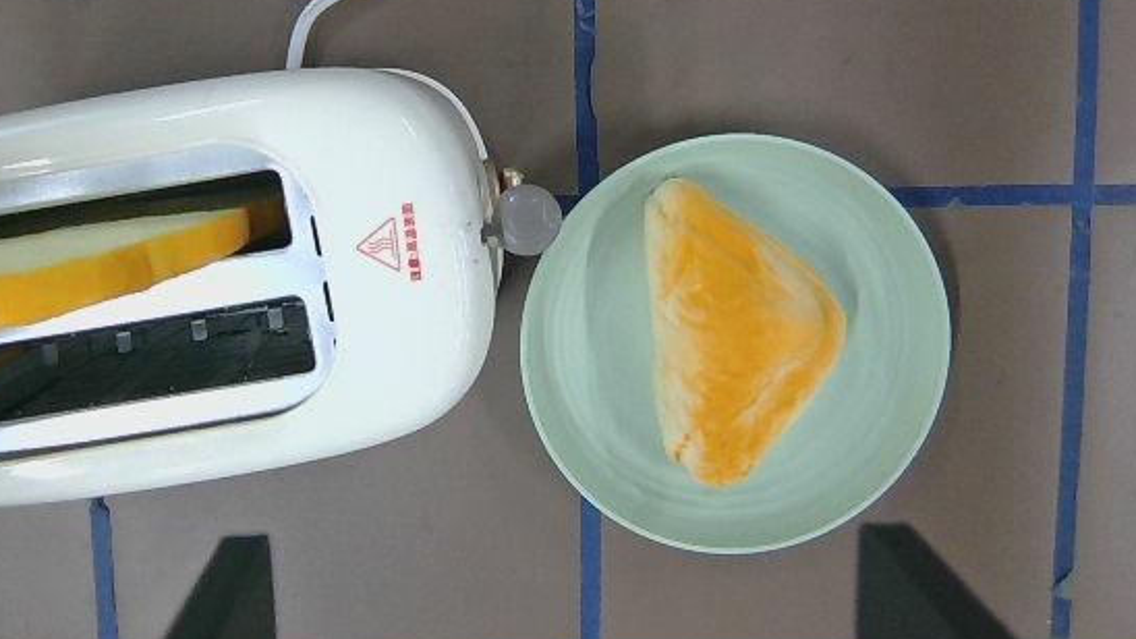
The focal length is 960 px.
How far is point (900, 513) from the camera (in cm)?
47.4
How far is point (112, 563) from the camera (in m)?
0.48
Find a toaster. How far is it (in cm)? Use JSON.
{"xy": [324, 341], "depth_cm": 31.3}
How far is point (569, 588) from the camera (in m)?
0.48
